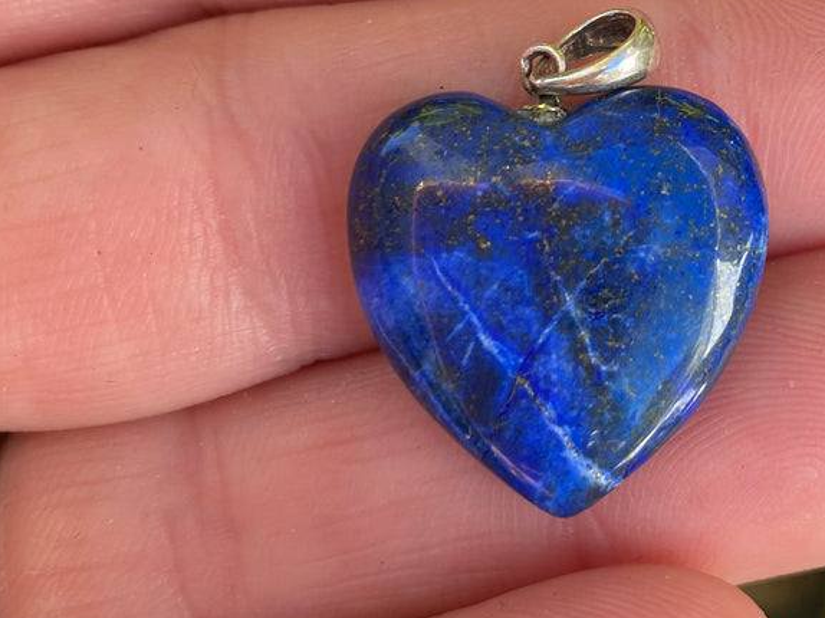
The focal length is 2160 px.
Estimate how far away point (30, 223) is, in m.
0.130
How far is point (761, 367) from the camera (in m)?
0.129
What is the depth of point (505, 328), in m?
0.126
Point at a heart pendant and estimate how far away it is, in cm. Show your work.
Position in the image: (559, 260)
Edges: (525, 495), (600, 17)
Apparent span = √((600 - 525)² + (495 - 17)²) = 484 px
True span ≈ 2.8 cm
Distance from the camera = focal length · true span / apparent span = 2160 · 2.8 / 484 = 12.5 cm
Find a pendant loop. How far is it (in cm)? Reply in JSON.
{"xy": [592, 58], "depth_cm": 13.1}
